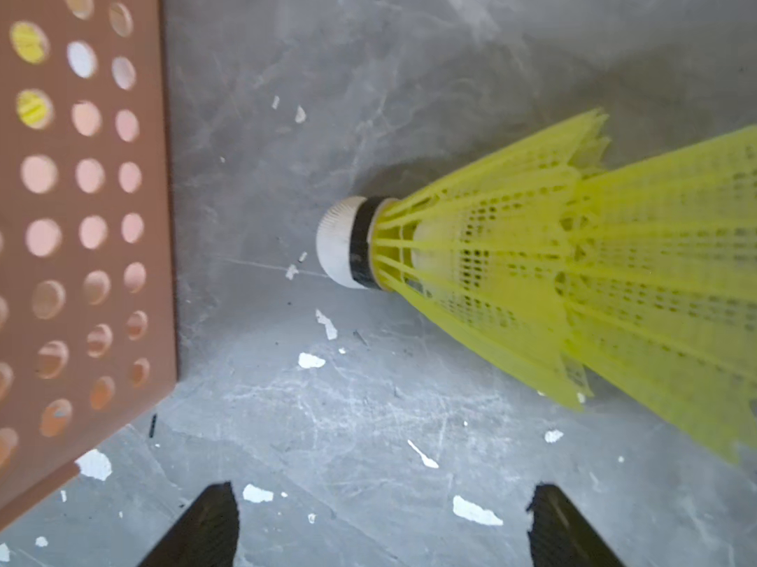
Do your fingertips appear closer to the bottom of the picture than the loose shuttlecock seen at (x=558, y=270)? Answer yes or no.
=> Yes.
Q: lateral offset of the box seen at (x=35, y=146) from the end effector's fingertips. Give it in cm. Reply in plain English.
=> The left/right gap between the gripper fingers and the box seen at (x=35, y=146) measures 8.5 cm to the left.
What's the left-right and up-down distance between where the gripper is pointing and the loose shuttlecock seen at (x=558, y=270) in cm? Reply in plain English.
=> The alignment correction needed for the loose shuttlecock seen at (x=558, y=270) in the gripper's frame is 4.0 cm to the right and 3.7 cm up.
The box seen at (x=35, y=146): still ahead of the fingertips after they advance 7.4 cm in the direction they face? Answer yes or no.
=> No
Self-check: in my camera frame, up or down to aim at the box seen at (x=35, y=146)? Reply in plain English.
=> In the wrist camera image, pointing straight at the box seen at (x=35, y=146) requires the gripper to move up.
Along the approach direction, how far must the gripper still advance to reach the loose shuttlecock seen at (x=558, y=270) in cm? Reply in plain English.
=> In the gripper's forward direction, the gap from the tips to the loose shuttlecock seen at (x=558, y=270) measures 2.8 cm.
